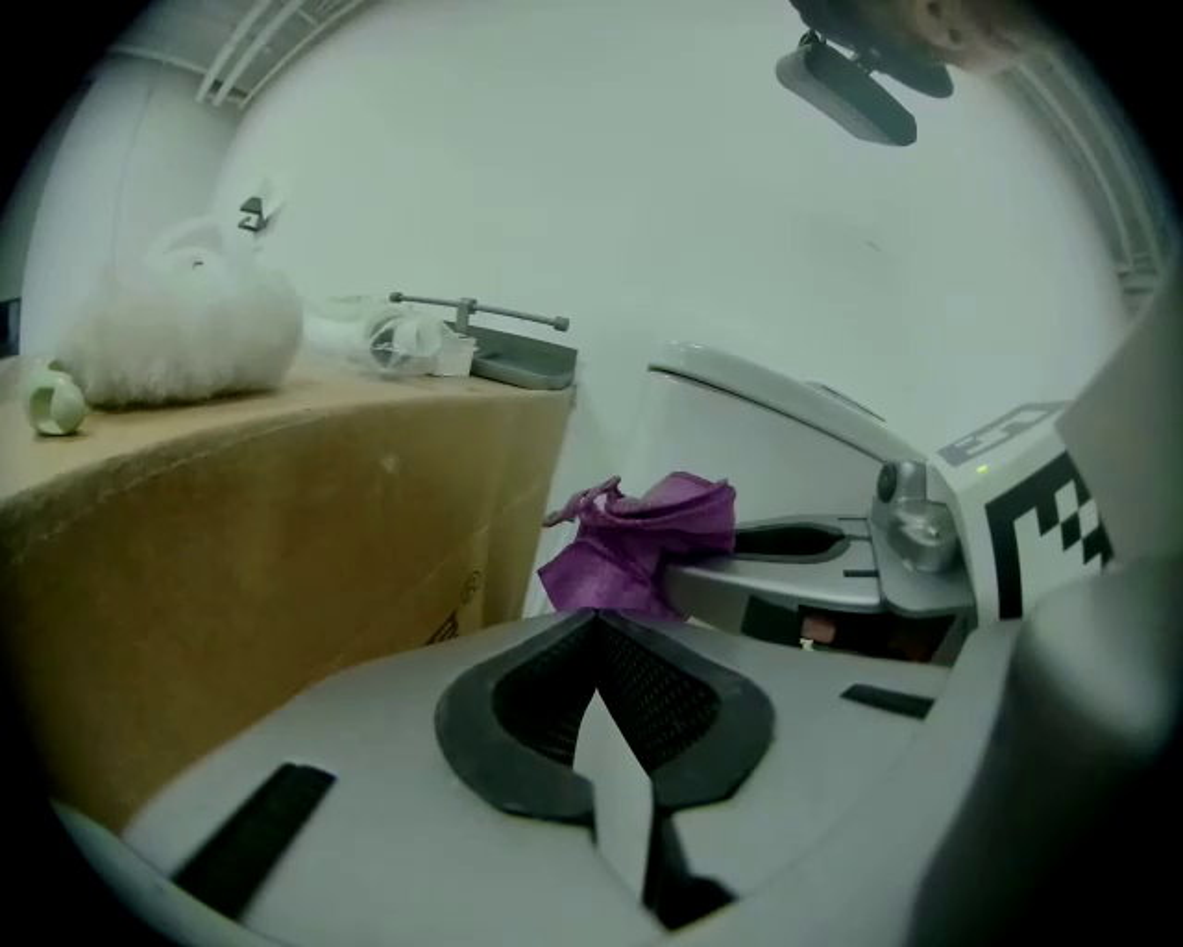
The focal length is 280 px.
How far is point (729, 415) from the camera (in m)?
0.185
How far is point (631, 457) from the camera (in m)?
0.216
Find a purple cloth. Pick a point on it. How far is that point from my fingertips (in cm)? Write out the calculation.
Where the fingertips would meet: at (611, 601), depth: about 11.0 cm
Purple cloth: at (610, 566), depth: about 13.0 cm
Forward = object depth - fingertip depth = 13.0 - 11.0 = 2.0 cm
Right of the fingertips: about 0.1 cm
Down from the fingertips: about -0.8 cm
Total distance = sqrt(forward^2 + right^2 + down^2) = sqrt(2.0^2 + 0.1^2 + (-0.8)^2) = 2.2 cm
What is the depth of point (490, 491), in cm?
23.7
